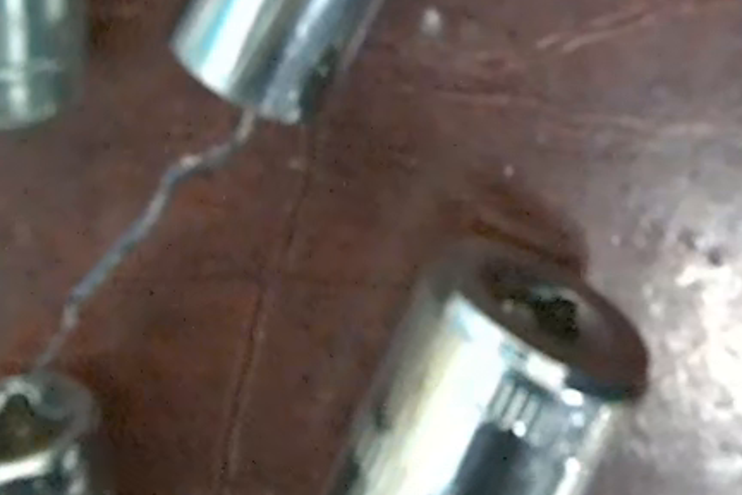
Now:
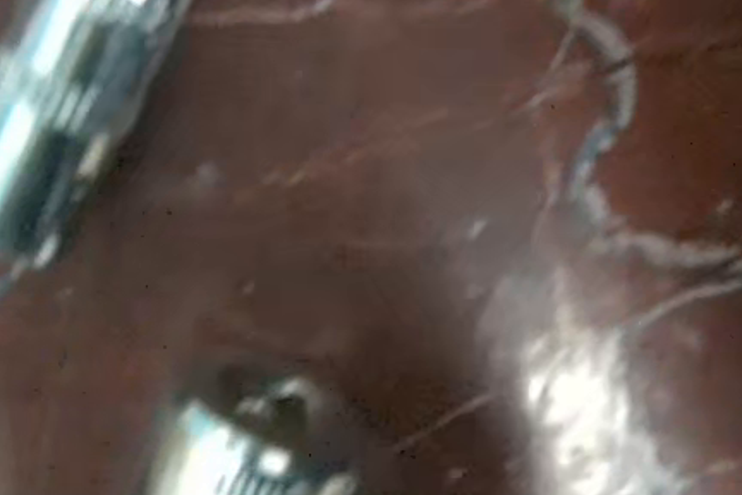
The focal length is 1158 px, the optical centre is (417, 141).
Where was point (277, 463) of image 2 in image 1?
[551, 376]
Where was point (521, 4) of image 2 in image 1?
out of view
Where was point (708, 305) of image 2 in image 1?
out of view
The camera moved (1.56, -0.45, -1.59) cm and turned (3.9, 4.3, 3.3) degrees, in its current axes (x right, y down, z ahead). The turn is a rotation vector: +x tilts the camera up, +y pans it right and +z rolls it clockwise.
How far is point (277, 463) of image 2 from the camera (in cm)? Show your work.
Same point in image 1: (551, 376)
Lens distortion: small, but non-square pixels can throw off triangulation
Depth by eye ≈ 9.0 cm
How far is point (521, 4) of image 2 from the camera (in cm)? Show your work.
Same point in image 1: out of view, so can't triangulate
Depth by eye ≈ 10.0 cm
